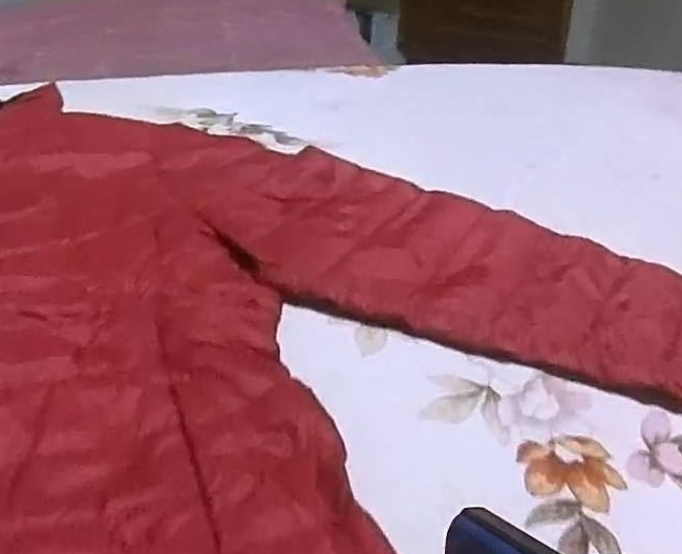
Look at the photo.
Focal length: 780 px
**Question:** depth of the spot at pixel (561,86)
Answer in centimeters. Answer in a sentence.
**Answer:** It's about 87.3 cm away.

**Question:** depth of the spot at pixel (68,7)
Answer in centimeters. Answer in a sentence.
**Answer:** It's about 192.8 cm away.

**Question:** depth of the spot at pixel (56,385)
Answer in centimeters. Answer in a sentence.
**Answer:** It's about 36.7 cm away.

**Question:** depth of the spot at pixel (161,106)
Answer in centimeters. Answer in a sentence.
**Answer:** It's about 72.6 cm away.

